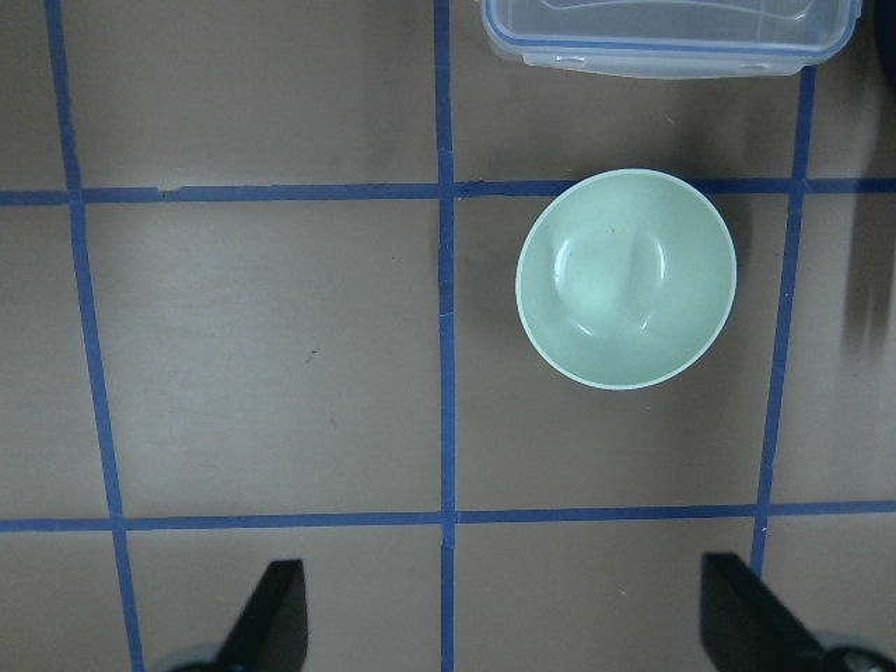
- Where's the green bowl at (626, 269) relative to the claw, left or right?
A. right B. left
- A.
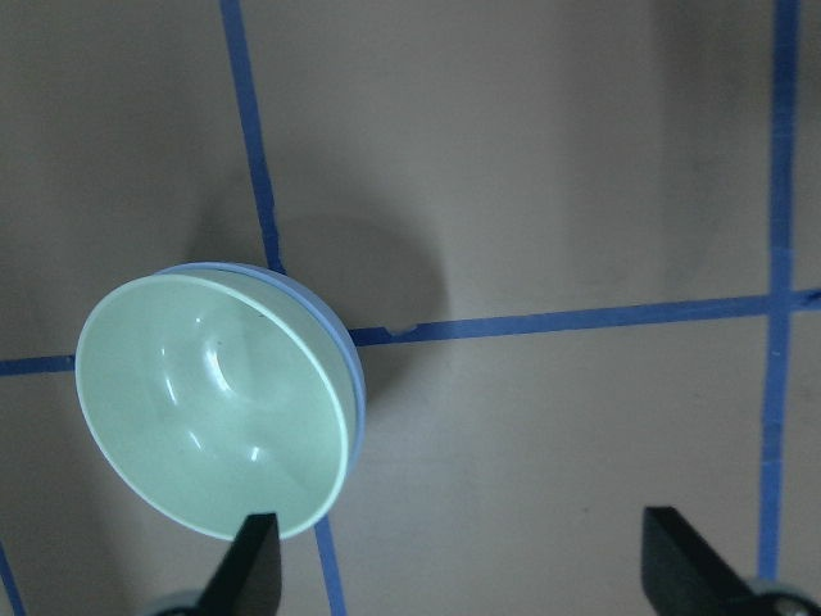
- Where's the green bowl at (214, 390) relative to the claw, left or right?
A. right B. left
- B.
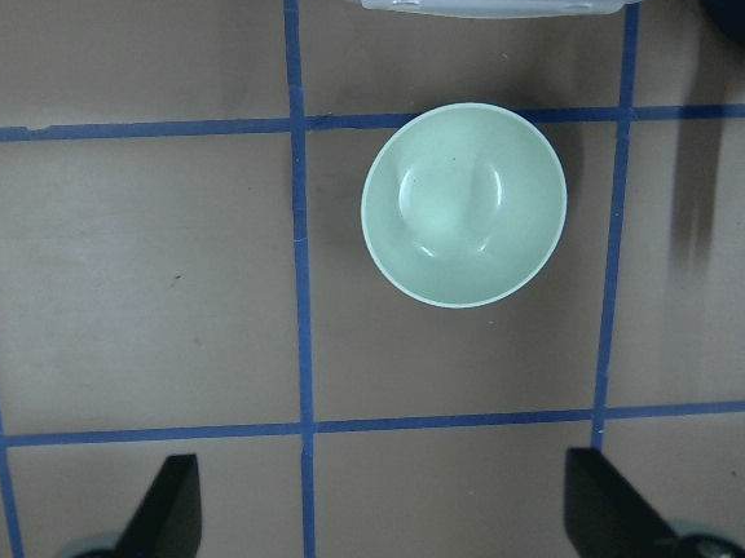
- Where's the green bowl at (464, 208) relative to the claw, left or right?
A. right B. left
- A.
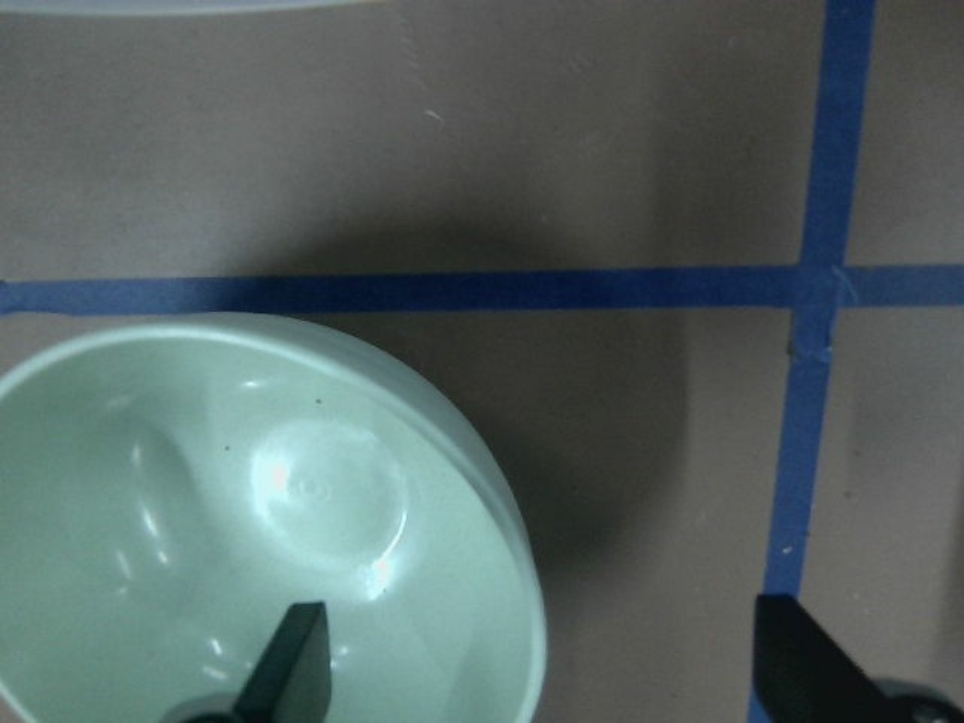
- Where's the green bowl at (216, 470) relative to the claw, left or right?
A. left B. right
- A.
